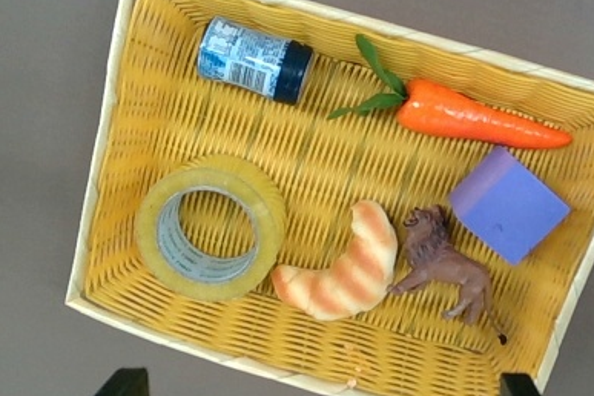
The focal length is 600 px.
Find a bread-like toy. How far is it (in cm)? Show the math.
Location: (353, 286)
Edges: (299, 307), (395, 230)
Apparent size = √((395 − 299)² + (307 − 230)²) = 123 px
Actual size ≈ 10.5 cm
Distance from the camera = focal length × actual size / apparent size = 600 × 10.5 / 123 = 51.2 cm
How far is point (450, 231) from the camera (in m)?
0.500
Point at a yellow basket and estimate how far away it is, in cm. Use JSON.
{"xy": [393, 358], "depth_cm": 50.9}
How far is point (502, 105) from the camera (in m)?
0.479
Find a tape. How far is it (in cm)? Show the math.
Location: (192, 273)
Edges: (160, 280), (266, 175)
Apparent size = √((266 − 160)² + (280 − 175)²) = 149 px
Actual size ≈ 11.8 cm
Distance from the camera = focal length × actual size / apparent size = 600 × 11.8 / 149 = 47.5 cm
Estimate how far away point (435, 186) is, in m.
0.502
